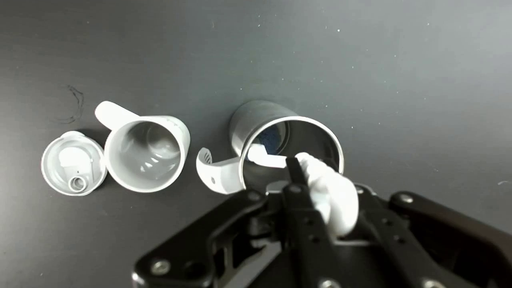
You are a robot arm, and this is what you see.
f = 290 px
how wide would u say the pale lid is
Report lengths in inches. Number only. 3.5
